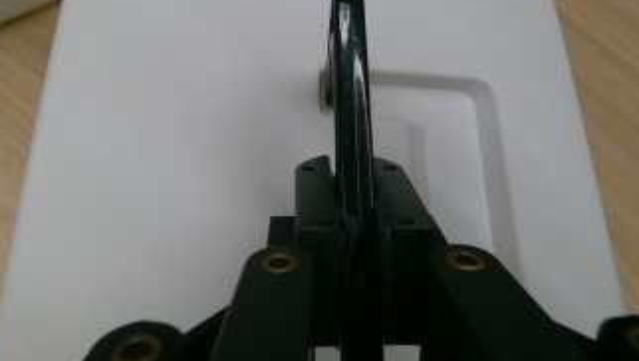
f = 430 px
Q: Depth reading at pixel (626, 32)?
A: Depth: 10.4 inches.
Q: Depth reading at pixel (606, 106)?
A: Depth: 9.6 inches.
Q: Depth reading at pixel (616, 112)?
A: Depth: 9.6 inches.
Q: Depth reading at pixel (477, 298)?
A: Depth: 2.5 inches.
Q: Depth reading at pixel (512, 290)?
A: Depth: 2.5 inches.
Q: Depth reading at pixel (378, 223)?
A: Depth: 3.3 inches.
Q: Depth of pixel (18, 94) from the viewer?
A: About 7.8 inches.
